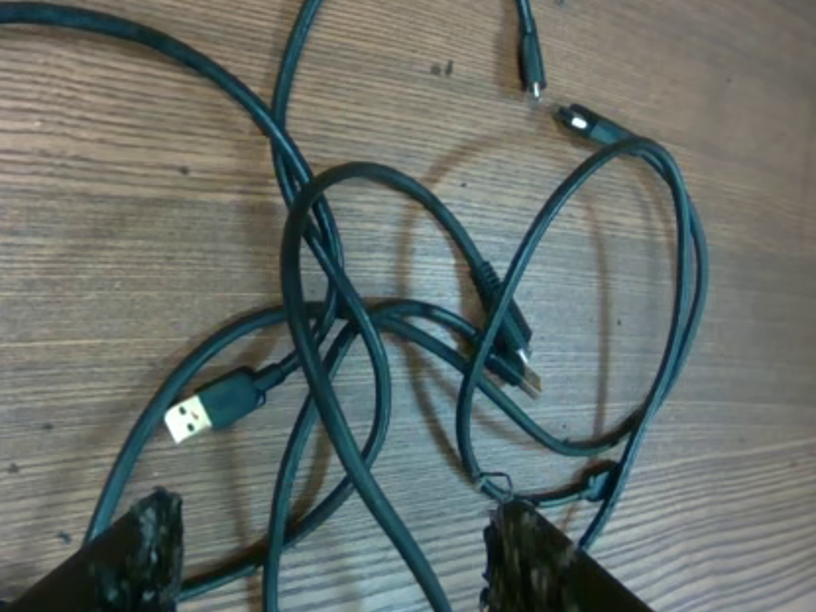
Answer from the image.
**remaining end effector advance to the small plug at (231, 398)?
(A) 21.0cm (B) 10.3cm (C) 5.0cm (D) 43.0cm**
(B) 10.3cm

**Does the ray from the fingers go within 3cm of the small plug at (231, 398)?
(A) No (B) Yes**
(A) No

